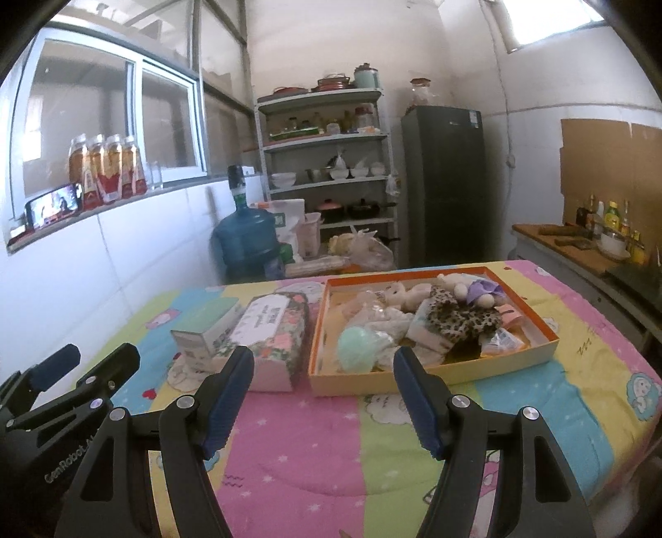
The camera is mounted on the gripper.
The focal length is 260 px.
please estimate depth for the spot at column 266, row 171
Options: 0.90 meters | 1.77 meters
1.77 meters
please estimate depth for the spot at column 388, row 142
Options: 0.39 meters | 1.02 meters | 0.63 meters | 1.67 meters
1.67 meters
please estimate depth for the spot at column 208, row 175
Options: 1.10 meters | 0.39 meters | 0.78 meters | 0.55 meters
1.10 meters
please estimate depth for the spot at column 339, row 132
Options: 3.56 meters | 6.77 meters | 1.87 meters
1.87 meters
